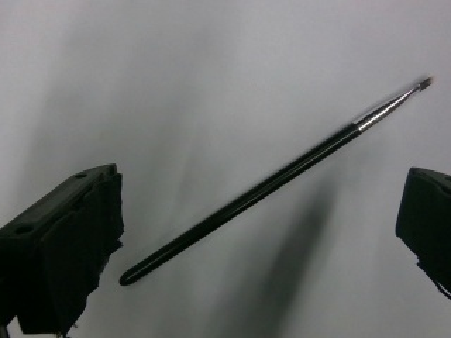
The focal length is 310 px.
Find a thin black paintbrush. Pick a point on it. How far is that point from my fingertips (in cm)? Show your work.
Where the fingertips would meet: at (257, 189), depth ~ 11.4 cm
Thin black paintbrush: at (362, 123), depth ~ 12.7 cm
Ahead = object depth - fingertip depth = 12.7 - 11.4 = 1.3 cm
Right of the fingertips ~ 4.5 cm
Down from the fingertips ~ -2.7 cm
Straight-line distance = sqrt(ahead**2 + right**2 + down**2) = sqrt(1.3**2 + 4.5**2 + (-2.7)**2) = 5.4 cm
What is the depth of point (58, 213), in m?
0.066
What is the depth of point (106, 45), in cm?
12.6
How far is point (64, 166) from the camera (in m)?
0.129
